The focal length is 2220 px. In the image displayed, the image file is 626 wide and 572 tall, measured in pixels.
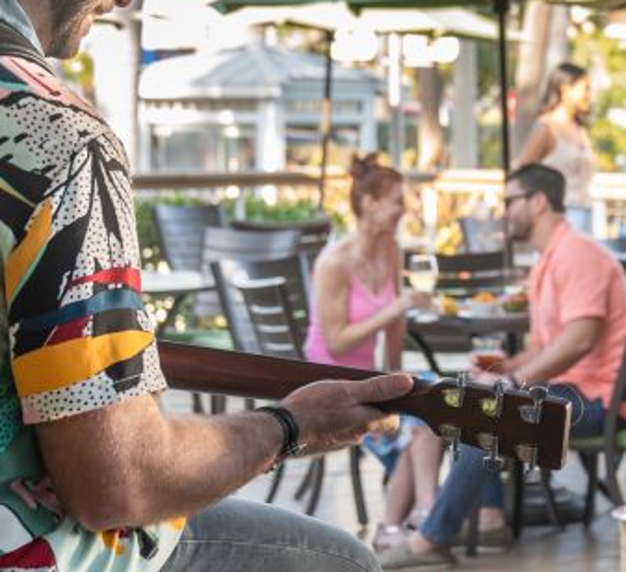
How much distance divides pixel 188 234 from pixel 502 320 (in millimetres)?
5620

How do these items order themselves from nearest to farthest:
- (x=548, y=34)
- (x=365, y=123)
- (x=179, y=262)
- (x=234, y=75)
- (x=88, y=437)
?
(x=88, y=437)
(x=179, y=262)
(x=548, y=34)
(x=234, y=75)
(x=365, y=123)

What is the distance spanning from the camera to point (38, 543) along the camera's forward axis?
225 centimetres

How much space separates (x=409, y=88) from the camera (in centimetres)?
5340

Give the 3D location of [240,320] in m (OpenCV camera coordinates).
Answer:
(-0.27, 0.13, 8.37)

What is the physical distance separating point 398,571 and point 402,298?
910mm

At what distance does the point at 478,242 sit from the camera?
12547 mm

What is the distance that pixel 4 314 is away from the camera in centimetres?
221

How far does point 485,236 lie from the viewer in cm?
1256

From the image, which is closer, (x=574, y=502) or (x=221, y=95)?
(x=574, y=502)

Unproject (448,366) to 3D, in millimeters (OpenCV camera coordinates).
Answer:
(634, 378, 10345)

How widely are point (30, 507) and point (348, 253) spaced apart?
5182 mm

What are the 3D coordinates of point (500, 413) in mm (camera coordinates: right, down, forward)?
(210, 142, 2469)

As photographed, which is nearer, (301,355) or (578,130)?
(301,355)

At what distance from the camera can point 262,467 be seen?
7.74ft

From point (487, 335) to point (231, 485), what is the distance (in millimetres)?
5808

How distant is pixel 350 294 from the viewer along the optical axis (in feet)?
24.3

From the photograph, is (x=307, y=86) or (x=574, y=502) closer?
(x=574, y=502)

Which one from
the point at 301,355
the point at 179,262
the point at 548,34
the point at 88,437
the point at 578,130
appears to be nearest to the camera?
the point at 88,437

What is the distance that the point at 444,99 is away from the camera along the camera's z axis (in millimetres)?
53254

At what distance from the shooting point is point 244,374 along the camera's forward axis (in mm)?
2722

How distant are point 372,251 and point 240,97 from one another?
3334 centimetres

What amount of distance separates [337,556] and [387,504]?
190 inches
